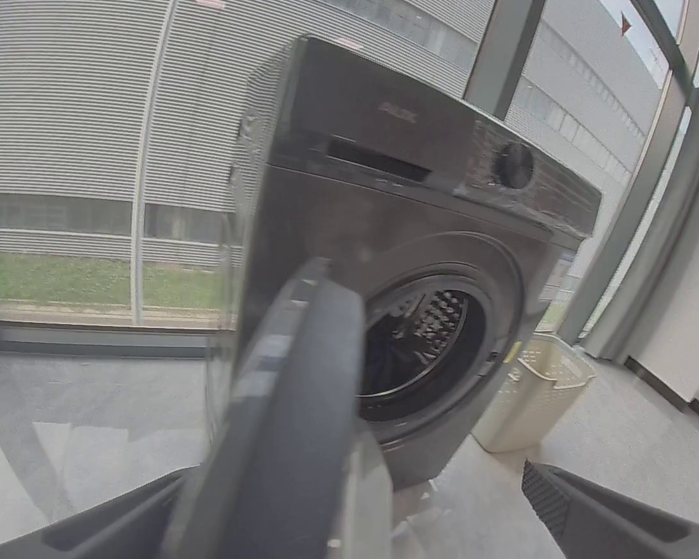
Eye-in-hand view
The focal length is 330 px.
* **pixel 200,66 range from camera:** 71.6 cm.
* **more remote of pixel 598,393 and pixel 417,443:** Pixel 598,393.
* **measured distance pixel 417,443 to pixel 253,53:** 101.1 cm.
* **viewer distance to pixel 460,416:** 66.3 cm.
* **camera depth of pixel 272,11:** 70.9 cm.
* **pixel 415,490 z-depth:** 78.0 cm.
